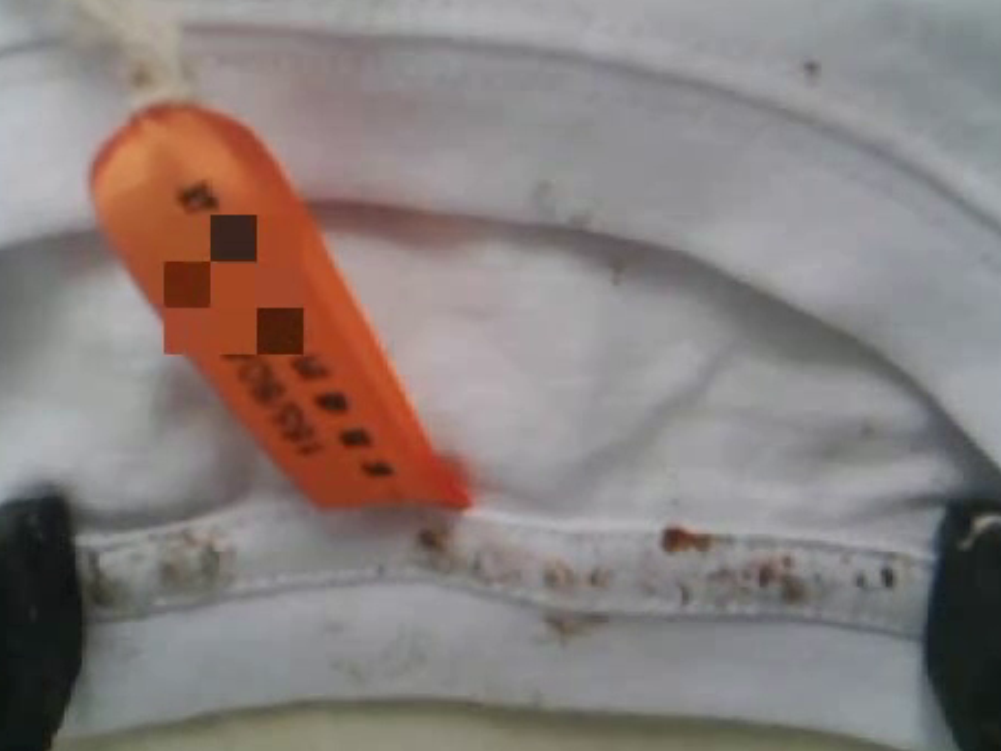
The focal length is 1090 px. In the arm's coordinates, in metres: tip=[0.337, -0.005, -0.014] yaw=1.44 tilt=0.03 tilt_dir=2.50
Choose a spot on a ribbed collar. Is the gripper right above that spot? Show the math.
Ribbed collar: pixel (548, 583)
Where the gripper would land: (512, 551)
Offset right in the picture ≈ 0.005 m
Offset up in the picture ≈ -0.004 m
Picture right, in the arm's axes = (cos(yaw), sin(yaw)) = (cos(1.44), sin(1.44)) = (0.130, 0.991)
Picture up, in the arm's axes = (-sin(yaw), cos(yaw)) = (-0.991, 0.130)
Move = offset right * picture right + offset up * picture up = 0.005 * (0.130, 0.991) + (-0.004) * (-0.991, 0.130) = (0.005, 0.004) m
New position = tip + move = (0.337, -0.005) + (0.005, 0.004) = (0.342, -0.001) m
Length of the move = sqrt(0.005^2 + 0.004^2) = 0.006 m
Lined up (within 0.02 m)? 0.006 < 0.02, so yes
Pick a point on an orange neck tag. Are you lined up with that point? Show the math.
Orange neck tag: pixel (271, 317)
Where the gripper would land: (512, 551)
Offset right in the picture ≈ -0.024 m
Offset up in the picture ≈ 0.033 m
Picture right, in the arm's axes = (cos(yaw), sin(yaw)) = (cos(1.44), sin(1.44)) = (0.130, 0.991)
Picture up, in the arm's axes = (-sin(yaw), cos(yaw)) = (-0.991, 0.130)
Move = offset right * picture right + offset up * picture up = -0.024 * (0.130, 0.991) + 0.033 * (-0.991, 0.130) = (-0.036, -0.019) m
New position = tip + move = (0.337, -0.005) + (-0.036, -0.019) = (0.301, -0.024) m
Length of the move = sqrt((-0.036)^2 + (-0.019)^2) = 0.041 m
Lined up (within 0.02 m)? 0.041 >= 0.02, so no
